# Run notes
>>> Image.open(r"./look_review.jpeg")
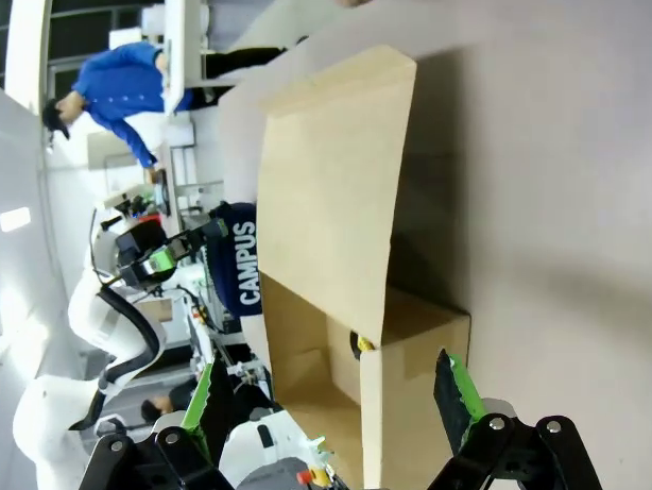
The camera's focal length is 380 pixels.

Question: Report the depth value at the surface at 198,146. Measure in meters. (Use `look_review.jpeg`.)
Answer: 5.28 m.

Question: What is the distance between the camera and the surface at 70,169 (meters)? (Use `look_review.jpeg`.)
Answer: 4.85 m.

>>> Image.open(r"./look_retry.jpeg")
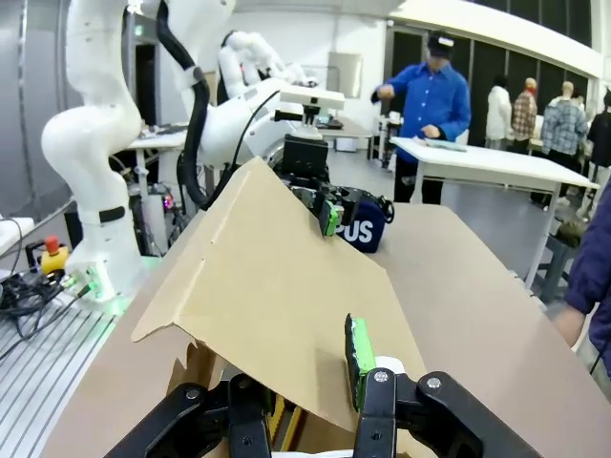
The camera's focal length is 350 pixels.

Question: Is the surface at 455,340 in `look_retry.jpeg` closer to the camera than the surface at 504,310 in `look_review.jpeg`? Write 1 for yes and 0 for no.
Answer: 0

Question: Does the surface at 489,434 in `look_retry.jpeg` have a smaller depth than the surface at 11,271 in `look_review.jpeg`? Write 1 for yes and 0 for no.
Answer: 1

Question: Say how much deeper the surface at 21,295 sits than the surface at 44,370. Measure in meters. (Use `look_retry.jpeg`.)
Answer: 0.14 m.

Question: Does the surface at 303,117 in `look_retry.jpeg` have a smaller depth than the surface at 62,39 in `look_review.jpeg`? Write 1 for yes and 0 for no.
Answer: 1

